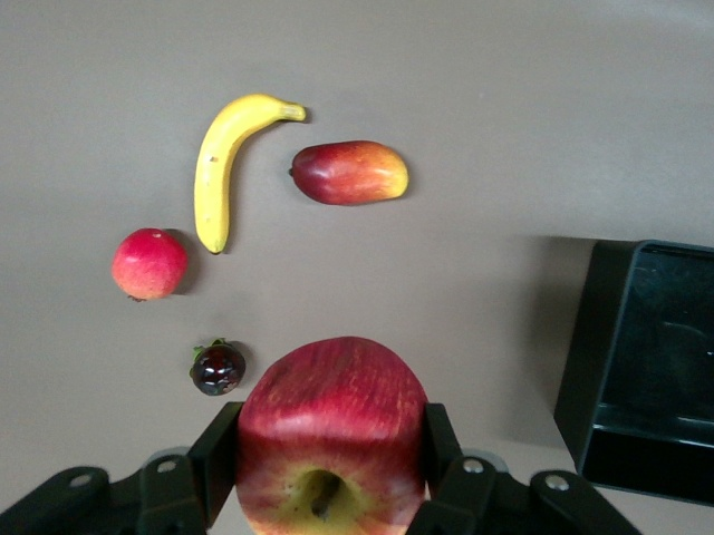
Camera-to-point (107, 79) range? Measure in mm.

492 millimeters

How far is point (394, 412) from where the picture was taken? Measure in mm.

134 millimeters

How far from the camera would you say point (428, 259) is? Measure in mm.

493 millimeters

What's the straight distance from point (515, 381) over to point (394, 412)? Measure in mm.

422 millimeters

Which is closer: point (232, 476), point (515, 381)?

point (232, 476)

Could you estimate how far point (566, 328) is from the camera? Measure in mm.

492 millimeters

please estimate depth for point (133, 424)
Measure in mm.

571 millimeters

